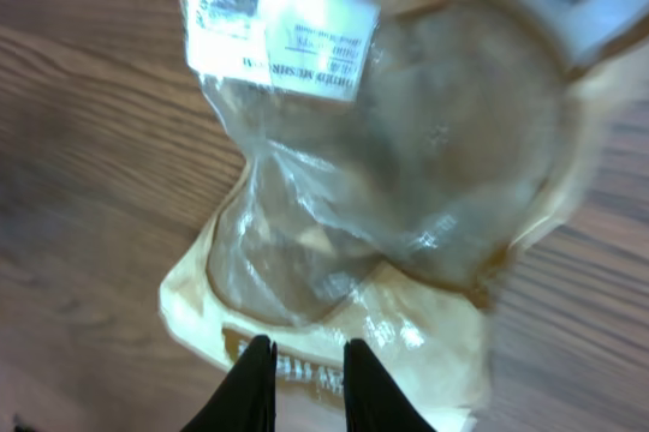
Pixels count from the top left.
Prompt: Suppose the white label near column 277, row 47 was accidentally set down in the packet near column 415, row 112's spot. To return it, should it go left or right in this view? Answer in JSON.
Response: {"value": "left"}

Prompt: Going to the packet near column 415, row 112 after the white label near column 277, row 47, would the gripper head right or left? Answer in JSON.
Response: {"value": "right"}

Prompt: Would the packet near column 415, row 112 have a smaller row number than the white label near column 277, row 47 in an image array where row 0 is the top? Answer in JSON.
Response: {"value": "no"}

